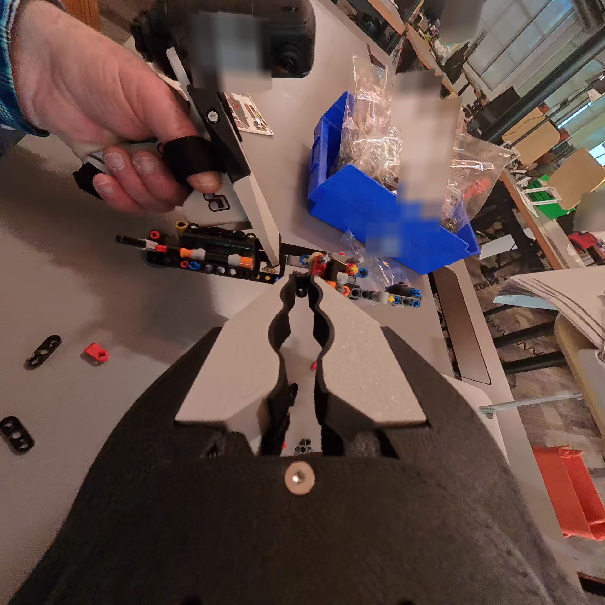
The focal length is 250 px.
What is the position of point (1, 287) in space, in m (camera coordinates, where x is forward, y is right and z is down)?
(0.178, -0.212, -0.011)

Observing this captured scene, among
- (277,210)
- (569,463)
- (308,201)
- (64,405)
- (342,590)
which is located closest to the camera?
(342,590)

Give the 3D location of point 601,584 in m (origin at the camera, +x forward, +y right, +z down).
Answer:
(1.163, 1.367, 1.292)

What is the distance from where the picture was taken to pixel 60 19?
0.151 meters

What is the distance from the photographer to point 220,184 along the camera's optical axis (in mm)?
177

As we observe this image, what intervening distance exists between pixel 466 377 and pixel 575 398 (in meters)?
3.550

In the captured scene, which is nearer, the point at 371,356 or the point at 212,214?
the point at 371,356

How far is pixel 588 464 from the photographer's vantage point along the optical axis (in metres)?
2.219

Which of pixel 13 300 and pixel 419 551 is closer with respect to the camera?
pixel 419 551

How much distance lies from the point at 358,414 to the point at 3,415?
0.718 feet

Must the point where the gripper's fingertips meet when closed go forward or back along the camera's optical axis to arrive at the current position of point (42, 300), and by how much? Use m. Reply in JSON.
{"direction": "forward", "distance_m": 0.035}

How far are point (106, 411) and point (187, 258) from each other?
123mm

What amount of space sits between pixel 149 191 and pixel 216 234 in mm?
65

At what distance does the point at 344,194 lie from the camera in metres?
0.351

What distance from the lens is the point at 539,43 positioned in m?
4.847

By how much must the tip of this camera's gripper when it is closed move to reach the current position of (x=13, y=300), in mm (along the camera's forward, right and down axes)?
(27, -204, 13)

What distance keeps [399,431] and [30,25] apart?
281mm

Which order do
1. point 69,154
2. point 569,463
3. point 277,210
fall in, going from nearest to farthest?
point 69,154
point 277,210
point 569,463

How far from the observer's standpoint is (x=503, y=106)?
3.859 metres

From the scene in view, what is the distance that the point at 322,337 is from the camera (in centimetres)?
10.6

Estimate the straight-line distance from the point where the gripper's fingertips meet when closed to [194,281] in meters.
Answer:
0.149

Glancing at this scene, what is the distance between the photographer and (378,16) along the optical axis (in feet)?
4.247

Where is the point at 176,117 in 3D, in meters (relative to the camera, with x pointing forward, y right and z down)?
(0.161, -0.080, -0.117)

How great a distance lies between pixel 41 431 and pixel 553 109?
2.557m

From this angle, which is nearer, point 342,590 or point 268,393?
point 342,590

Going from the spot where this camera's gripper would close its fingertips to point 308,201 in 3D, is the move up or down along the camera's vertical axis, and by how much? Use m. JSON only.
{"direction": "up", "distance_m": 0.149}

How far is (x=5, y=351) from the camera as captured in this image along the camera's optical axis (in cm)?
16.6
